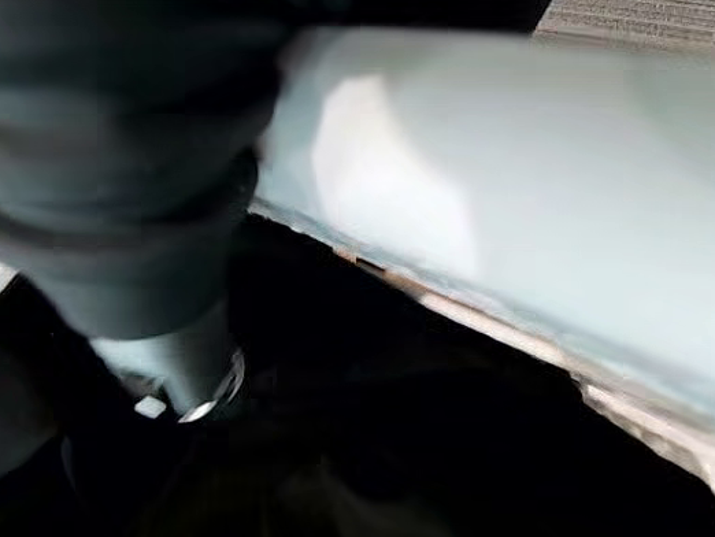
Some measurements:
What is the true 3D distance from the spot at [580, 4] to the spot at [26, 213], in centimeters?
71.2cm
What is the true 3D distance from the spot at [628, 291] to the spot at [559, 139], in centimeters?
2.2cm
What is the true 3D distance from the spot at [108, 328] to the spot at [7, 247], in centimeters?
1.9cm
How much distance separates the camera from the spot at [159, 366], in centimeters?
9.0cm
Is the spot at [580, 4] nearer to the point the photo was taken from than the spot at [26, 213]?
No
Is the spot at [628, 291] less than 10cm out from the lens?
Yes
